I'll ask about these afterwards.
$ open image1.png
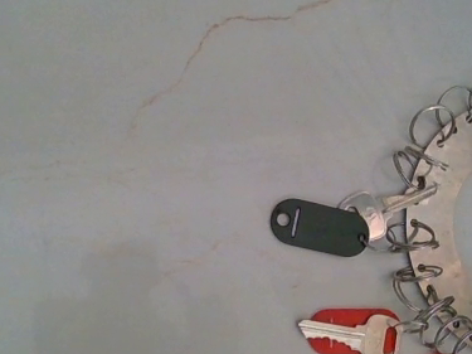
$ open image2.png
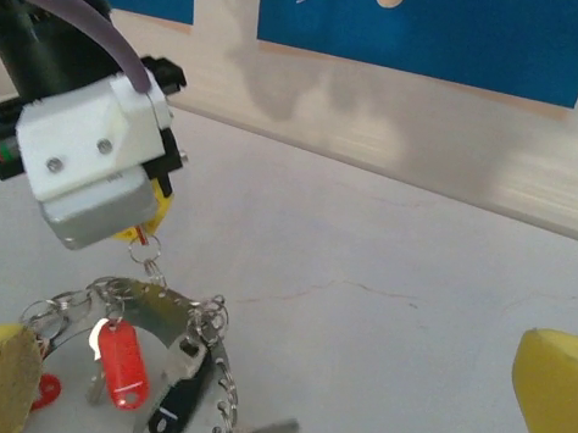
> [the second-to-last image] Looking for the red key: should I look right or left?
right
